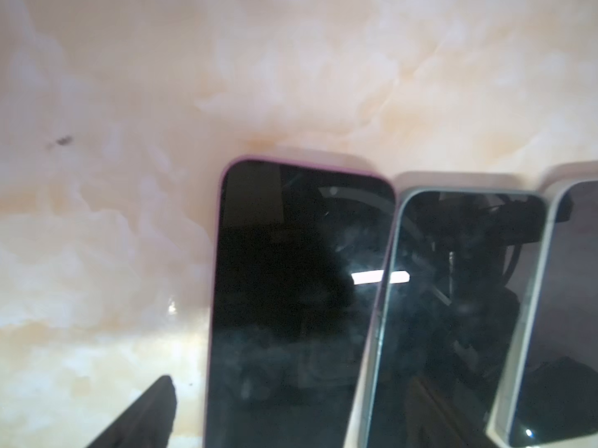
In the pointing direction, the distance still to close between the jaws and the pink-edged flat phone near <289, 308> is three centimetres.
